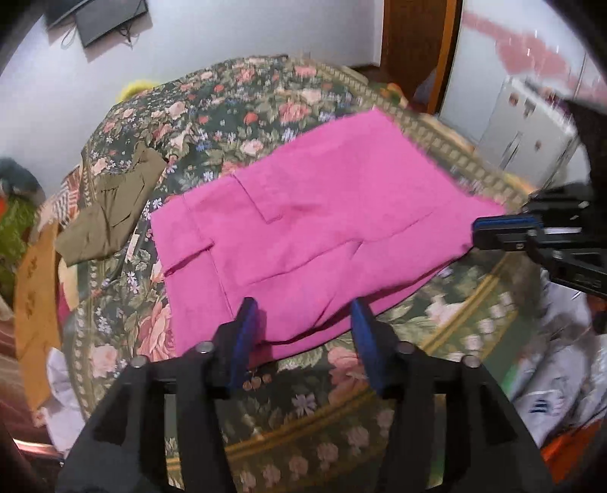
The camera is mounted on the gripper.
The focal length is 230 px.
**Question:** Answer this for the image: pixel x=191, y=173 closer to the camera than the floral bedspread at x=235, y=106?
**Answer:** yes

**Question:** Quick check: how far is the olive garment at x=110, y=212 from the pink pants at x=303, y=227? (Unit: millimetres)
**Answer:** 445 millimetres

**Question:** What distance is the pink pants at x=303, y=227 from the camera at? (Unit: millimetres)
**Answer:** 189 millimetres

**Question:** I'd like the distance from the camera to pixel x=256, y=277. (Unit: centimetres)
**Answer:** 15.5 centimetres

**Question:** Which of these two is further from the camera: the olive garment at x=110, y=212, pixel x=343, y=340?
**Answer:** the olive garment at x=110, y=212

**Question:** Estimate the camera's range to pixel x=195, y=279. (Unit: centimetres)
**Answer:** 16.0 centimetres

